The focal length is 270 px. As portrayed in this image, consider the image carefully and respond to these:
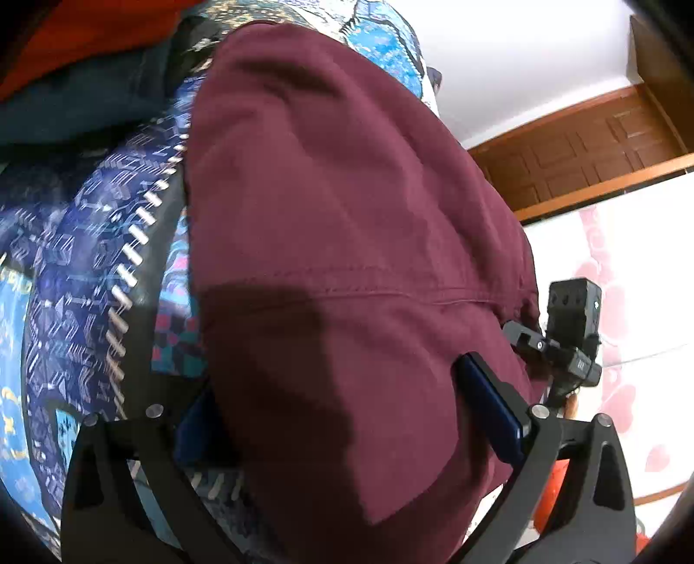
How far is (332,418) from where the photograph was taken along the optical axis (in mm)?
68

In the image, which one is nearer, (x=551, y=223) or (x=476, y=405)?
(x=476, y=405)

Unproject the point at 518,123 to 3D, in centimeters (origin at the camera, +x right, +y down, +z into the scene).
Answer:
(128.9, -117.8, 145.0)

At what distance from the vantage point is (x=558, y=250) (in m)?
0.839

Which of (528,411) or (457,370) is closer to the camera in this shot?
(528,411)

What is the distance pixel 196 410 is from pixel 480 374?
10.2cm

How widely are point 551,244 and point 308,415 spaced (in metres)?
1.197

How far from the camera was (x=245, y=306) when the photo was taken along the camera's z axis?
2.87 inches

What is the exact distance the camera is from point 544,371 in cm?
18.8

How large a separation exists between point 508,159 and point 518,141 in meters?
0.177

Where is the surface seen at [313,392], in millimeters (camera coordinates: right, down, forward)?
(-10, 31, 69)

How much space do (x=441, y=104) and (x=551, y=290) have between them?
5.908 ft

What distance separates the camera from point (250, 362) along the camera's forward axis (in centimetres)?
7.1

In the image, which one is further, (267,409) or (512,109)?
(512,109)

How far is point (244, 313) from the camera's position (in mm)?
73

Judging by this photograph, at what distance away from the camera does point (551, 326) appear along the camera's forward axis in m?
0.202

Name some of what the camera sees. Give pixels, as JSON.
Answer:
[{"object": "large maroon garment", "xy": [338, 260]}, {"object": "dark blue garment", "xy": [87, 96]}, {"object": "wooden door", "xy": [585, 147]}]

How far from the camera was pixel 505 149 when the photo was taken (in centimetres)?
156.4
